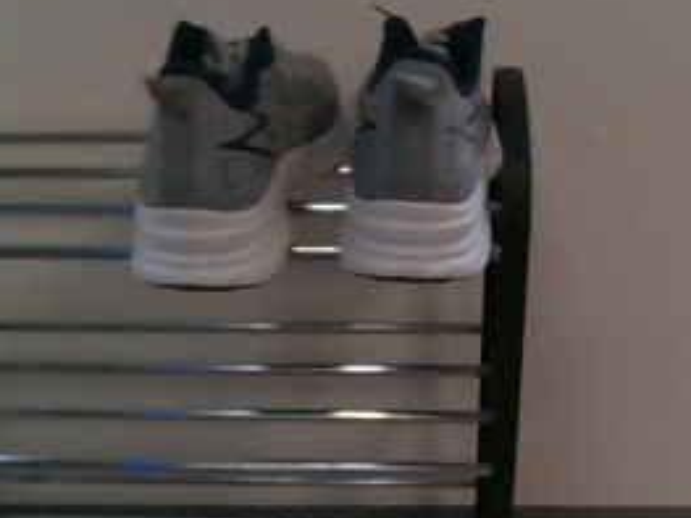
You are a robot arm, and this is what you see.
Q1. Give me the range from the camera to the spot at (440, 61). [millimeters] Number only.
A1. 534

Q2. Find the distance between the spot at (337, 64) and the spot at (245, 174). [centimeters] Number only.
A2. 14.4

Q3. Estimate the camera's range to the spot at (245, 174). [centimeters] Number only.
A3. 55.8

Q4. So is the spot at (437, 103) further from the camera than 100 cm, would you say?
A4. no

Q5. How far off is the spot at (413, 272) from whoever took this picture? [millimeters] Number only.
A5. 547

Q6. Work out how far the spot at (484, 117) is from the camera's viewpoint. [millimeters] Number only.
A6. 556

